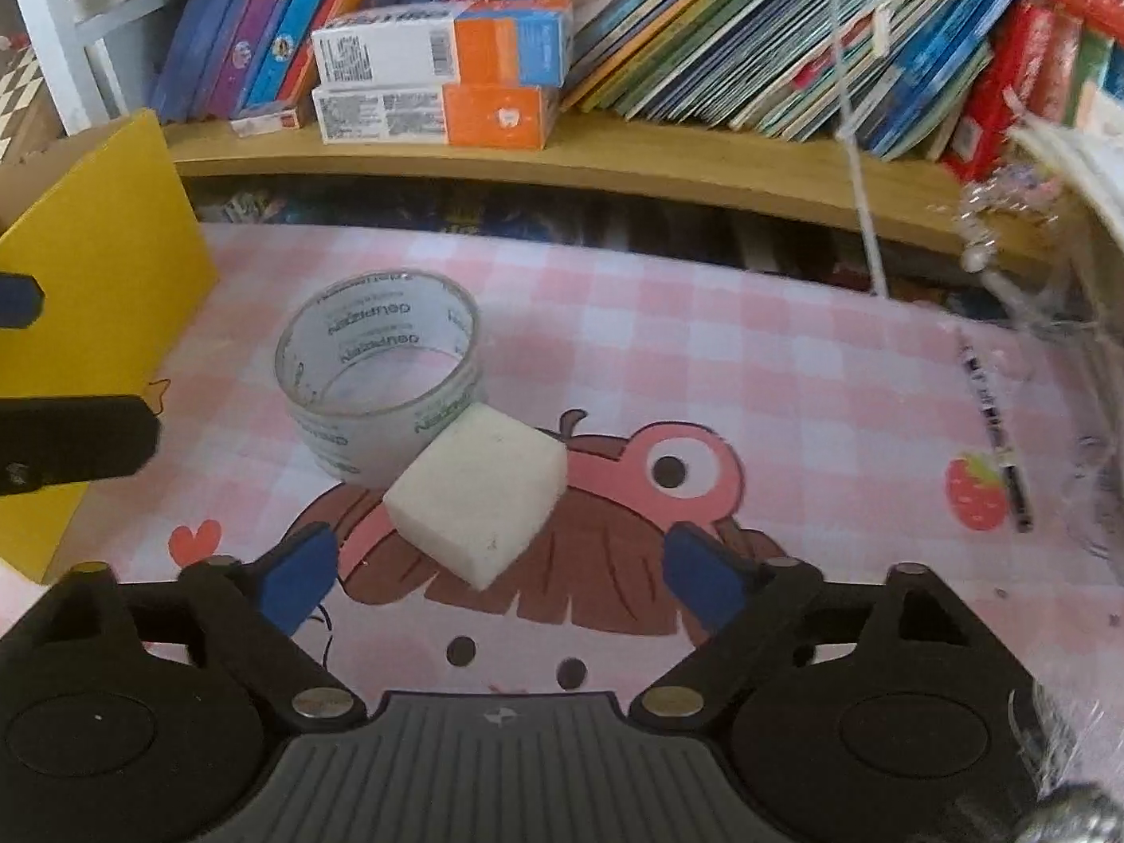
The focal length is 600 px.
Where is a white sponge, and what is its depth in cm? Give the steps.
Location: (478, 495)
Opposite edges: (427, 553), (535, 429)
Size in pixels = √((535 − 427)² + (553 − 429)²) = 164 px
Actual size ≈ 5.7 cm
Depth = focal length × actual size ÷ size in pixels = 600 × 5.7 ÷ 164 = 20.9 cm
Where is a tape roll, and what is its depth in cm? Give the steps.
Location: (358, 319)
Opposite edges: (303, 435), (462, 287)
Size in pixels = √((462 − 303)² + (435 − 287)²) = 217 px
Actual size ≈ 8.6 cm
Depth = focal length × actual size ÷ size in pixels = 600 × 8.6 ÷ 217 = 23.8 cm
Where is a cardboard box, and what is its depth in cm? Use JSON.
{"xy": [425, 114], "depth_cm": 32.1}
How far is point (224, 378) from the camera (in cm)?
27.8
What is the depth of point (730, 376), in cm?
25.2
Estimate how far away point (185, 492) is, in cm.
23.4
